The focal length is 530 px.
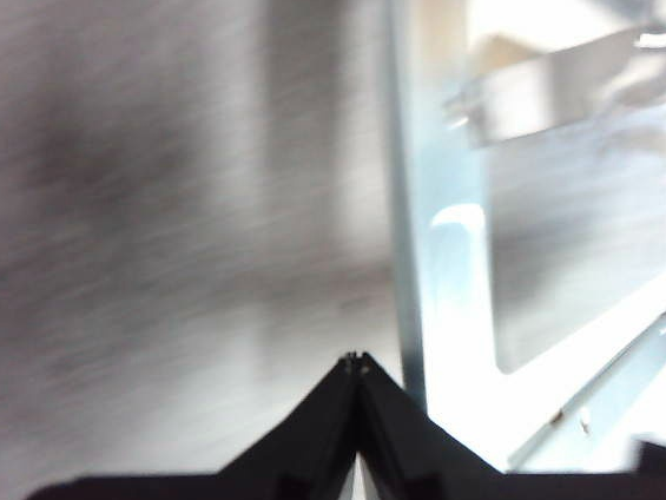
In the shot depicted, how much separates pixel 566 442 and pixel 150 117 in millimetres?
191

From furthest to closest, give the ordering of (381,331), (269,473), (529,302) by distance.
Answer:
1. (529,302)
2. (381,331)
3. (269,473)

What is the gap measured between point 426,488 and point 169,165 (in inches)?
3.82

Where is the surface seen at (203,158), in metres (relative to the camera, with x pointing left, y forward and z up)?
(0.032, 0.135, 0.023)

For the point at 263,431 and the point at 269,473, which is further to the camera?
the point at 263,431

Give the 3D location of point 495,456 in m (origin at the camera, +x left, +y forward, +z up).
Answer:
(-0.056, 0.182, -0.072)

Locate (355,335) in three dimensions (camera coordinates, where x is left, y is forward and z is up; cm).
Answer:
(-0.8, 18.9, -3.0)

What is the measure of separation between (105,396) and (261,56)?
0.093 meters

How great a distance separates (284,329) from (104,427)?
0.185 feet

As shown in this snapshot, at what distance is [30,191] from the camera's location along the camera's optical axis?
0.109 m

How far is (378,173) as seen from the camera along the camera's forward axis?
0.607 ft

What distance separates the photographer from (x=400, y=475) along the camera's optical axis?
76 millimetres

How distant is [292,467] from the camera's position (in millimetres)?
79

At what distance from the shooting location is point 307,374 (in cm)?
17.3

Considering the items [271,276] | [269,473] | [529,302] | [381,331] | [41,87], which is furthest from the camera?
[529,302]

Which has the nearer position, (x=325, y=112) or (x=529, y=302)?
(x=325, y=112)

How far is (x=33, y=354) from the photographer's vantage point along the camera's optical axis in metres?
0.115

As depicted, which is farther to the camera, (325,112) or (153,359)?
(325,112)

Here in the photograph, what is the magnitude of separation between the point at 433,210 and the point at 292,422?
0.285ft

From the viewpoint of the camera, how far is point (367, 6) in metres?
0.168

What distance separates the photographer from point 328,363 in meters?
0.180

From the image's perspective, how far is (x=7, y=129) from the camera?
10.5 cm

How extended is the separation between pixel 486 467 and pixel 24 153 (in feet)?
0.332
